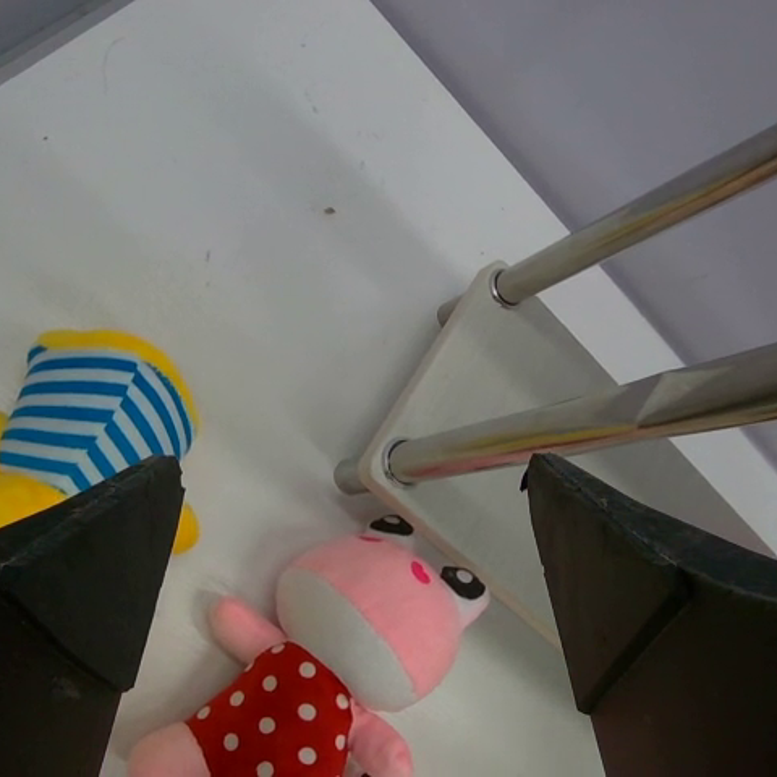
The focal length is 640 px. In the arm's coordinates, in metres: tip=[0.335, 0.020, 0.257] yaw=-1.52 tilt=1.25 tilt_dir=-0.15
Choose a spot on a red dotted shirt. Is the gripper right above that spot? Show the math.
Red dotted shirt: at (282, 721)
Going straight down, the gripper lands at: (136, 541)
Gap right in the picture ≈ 0.065 m
Gap up in the picture ≈ -0.087 m
Picture right, in the arm's axes = (cos(yaw), sin(yaw)) = (cos(-1.52), sin(-1.52)) = (0.051, -0.999)
Picture up, in the arm's axes = (-sin(yaw), cos(yaw)) = (0.999, 0.051)
Move = gap right · picture right + gap up · picture up = 0.065 · (0.051, -0.999) + (-0.087) · (0.999, 0.051) = (-0.084, -0.069) m
New position = tip + move = (0.335, 0.020) + (-0.084, -0.069) = (0.251, -0.049) m
Length of the move = √((-0.084)² + (-0.069)²) = 0.109 m
Lined up (within 0.02 m)? 0.109 ≥ 0.02, so no
